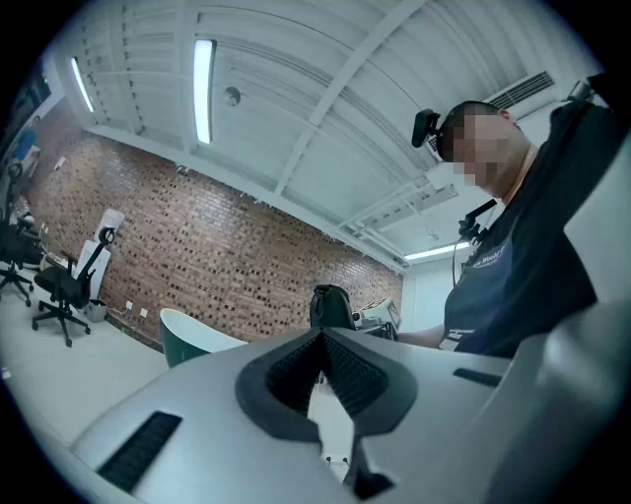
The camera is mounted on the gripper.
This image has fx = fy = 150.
Which sits in front relative to the camera, the spot at (412, 156) or the spot at (395, 321)?
the spot at (395, 321)

Say whether the spot at (205, 155) sits closer to the lens than the spot at (373, 311) does. Return a boolean.
false

Tell me if the spot at (420, 294) is farther away than the spot at (300, 169). Return a boolean.
true

